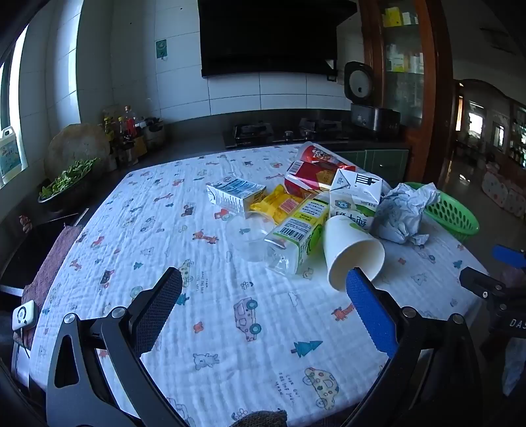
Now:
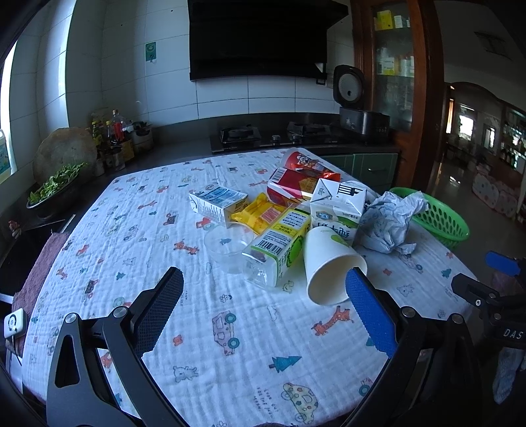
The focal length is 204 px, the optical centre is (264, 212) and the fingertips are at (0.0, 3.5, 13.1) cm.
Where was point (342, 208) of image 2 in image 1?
[360, 197]
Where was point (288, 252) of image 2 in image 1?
[308, 239]
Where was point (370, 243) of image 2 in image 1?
[385, 233]
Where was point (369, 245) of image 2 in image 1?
[384, 235]
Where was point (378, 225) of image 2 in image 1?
[392, 215]
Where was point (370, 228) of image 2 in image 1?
[385, 218]
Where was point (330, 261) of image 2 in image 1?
[351, 246]
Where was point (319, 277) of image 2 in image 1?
[338, 263]
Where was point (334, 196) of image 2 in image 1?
[352, 185]
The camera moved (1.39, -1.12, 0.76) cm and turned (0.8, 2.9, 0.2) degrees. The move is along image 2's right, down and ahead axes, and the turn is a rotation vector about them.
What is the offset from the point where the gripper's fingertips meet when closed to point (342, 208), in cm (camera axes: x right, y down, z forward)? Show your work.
In image 1: (360, 197)
Lens distortion: small
With the camera's turn undone = (360, 197) rotated by (-0.8, -2.9, -0.2) degrees = (348, 200)
Shift in y = 200 - 208 = -8 px, too small to triangulate
Depth by eye ~ 22.5 cm
Right of the camera ~ 9.1 cm
Down from the camera ~ -0.4 cm
From the fingertips = (right, down, depth) - fingertips = (9.1, -0.4, 22.5) - (0.0, 3.5, 13.1) = (9.1, -3.9, 9.4) cm
Would closing now pinch that exact spot? no
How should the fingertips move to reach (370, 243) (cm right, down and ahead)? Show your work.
In image 1: (385, 233)
Lens distortion: too large to triangulate
Depth by eye ~ 27.7 cm
Right of the camera ~ 16.1 cm
Down from the camera ~ 4.8 cm
From the fingertips = (right, down, depth) - fingertips = (16.1, 4.8, 27.7) - (0.0, 3.5, 13.1) = (16.1, 1.3, 14.6) cm
Would closing now pinch that exact spot? no
